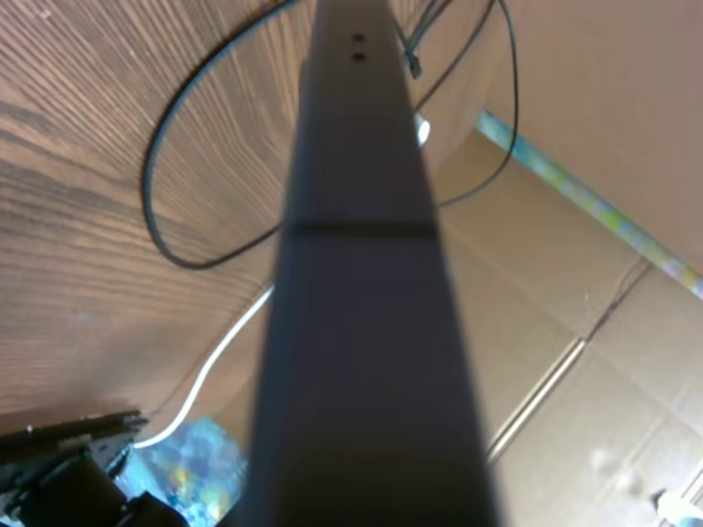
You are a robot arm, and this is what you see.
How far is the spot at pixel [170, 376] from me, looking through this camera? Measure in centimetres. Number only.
54.4
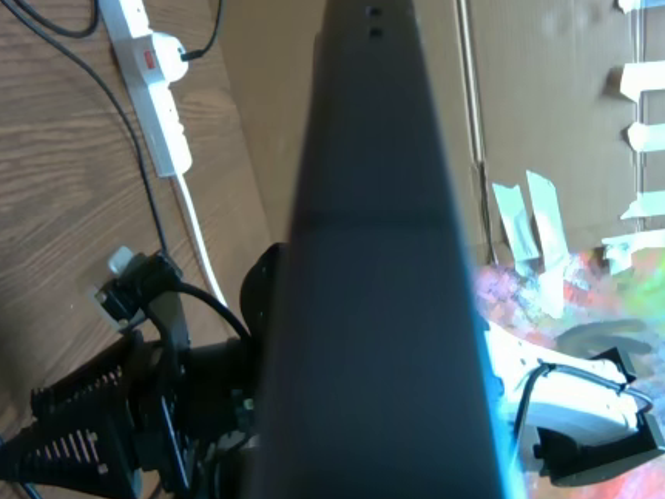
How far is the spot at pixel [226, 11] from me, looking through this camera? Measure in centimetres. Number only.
91.3
